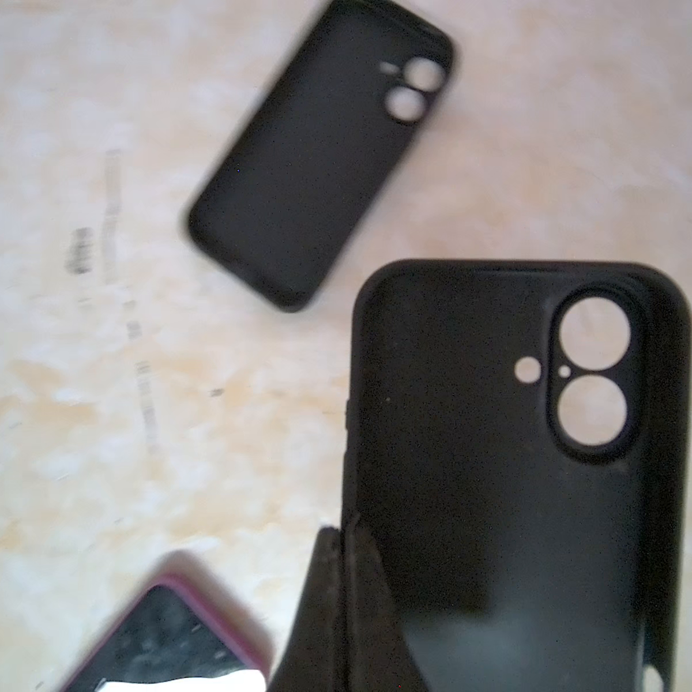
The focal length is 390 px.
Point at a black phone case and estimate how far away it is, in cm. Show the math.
Position in the image: (284, 200)
Endpoints: (262, 104), (382, 184)
Size in pixels = √((382 − 262)² + (184 − 104)²) = 144 px
Real size ≈ 7.2 cm
Depth = focal length × real size ÷ size in pixels = 390 × 7.2 ÷ 144 = 19.5 cm
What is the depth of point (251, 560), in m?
0.184
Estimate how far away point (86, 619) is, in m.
0.183
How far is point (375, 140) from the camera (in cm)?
19.4
